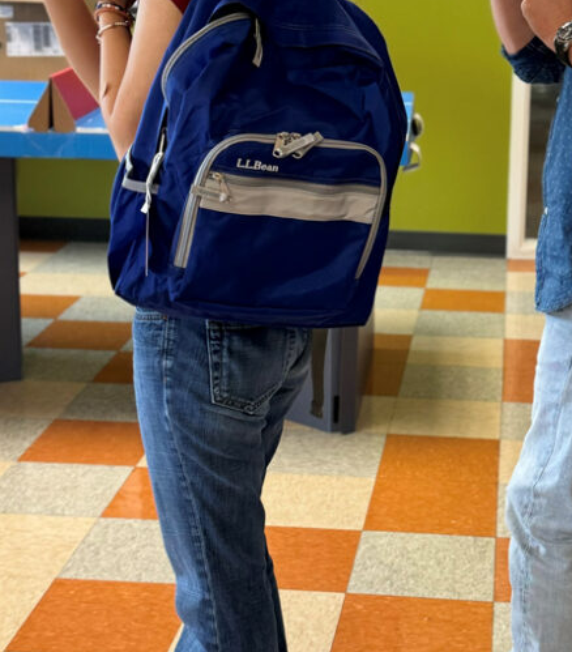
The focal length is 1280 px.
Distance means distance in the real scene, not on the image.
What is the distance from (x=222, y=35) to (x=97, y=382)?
2543mm

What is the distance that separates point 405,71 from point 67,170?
1539 millimetres

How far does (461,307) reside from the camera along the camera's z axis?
4.58m

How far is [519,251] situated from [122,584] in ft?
10.4

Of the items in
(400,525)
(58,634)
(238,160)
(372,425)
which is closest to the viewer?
(238,160)

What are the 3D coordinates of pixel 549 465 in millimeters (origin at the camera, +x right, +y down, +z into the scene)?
(339, 180, 1639)

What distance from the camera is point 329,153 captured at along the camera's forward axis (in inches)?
55.6

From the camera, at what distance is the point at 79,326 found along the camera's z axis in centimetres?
433

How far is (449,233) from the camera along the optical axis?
5433mm

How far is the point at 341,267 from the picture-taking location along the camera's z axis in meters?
1.46

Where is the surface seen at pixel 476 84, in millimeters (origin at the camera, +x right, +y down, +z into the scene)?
(789, -1006, 5234)

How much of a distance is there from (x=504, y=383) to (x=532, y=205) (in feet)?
9.55

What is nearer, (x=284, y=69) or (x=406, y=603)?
(x=284, y=69)

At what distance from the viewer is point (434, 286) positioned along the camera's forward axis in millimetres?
4875

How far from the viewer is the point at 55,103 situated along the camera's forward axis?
10.9 feet

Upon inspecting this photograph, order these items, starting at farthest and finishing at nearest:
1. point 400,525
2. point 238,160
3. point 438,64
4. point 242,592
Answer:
point 438,64 > point 400,525 > point 242,592 > point 238,160

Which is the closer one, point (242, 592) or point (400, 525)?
point (242, 592)

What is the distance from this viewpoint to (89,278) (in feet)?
16.3

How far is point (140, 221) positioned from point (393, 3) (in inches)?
157

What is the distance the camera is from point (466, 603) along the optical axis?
8.12ft

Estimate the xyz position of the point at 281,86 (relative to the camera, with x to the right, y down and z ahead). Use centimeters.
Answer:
(-1, -26, 139)

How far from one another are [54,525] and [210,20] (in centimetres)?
172
